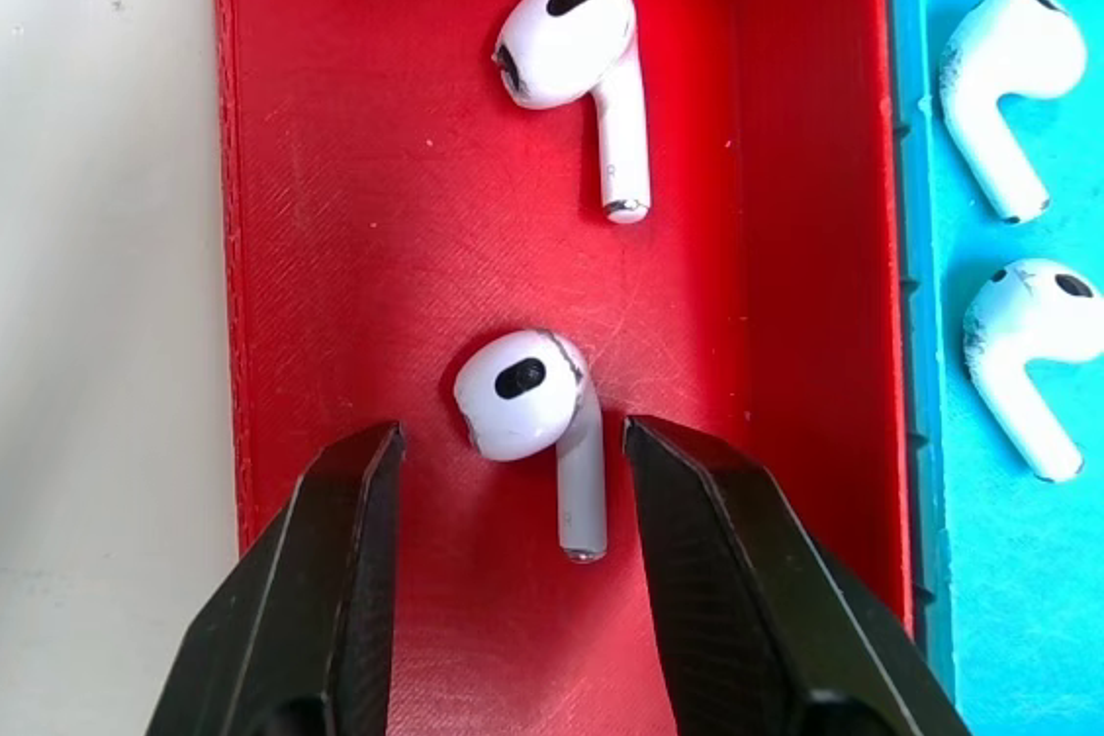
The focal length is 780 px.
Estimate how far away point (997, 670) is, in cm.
11.2
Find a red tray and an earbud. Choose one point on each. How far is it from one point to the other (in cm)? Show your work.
Red tray: pixel (414, 216), depth ≈ 10.7 cm
Earbud: pixel (527, 398), depth ≈ 9.6 cm
Gap in the image plane ≈ 2.9 cm
Depth gap = 10.7 - 9.6 = 1.1 cm
Total distance = sqrt(gap in the image plane^2 + depth gap^2) = sqrt(2.9^2 + 1.1^2) = 3.1 cm
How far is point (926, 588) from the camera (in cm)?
8.8
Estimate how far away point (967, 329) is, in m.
0.109
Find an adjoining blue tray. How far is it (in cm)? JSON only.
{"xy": [1011, 574], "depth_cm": 11.2}
